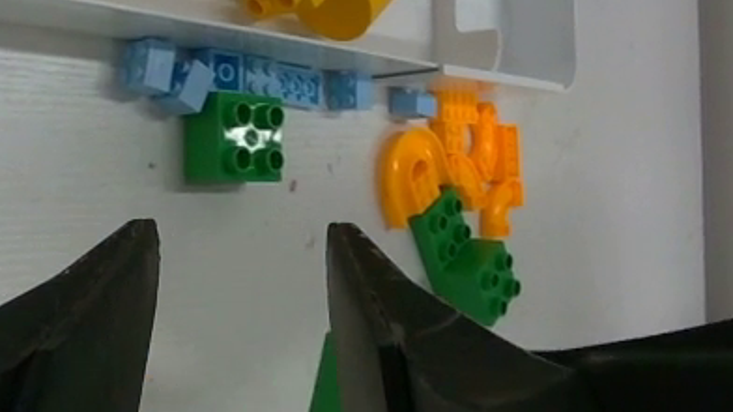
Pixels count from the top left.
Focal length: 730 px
### Which side of centre would the green lego located at (232,137) appear on in a copy of this photo wrongly mirrored left-to-right once, right or left?
1. left
2. right
2

### If a hook dragged the green lego located at (232,137) horizontally until it reached the nearer side edge of the picture, would it move left or right?
1. right
2. left
2

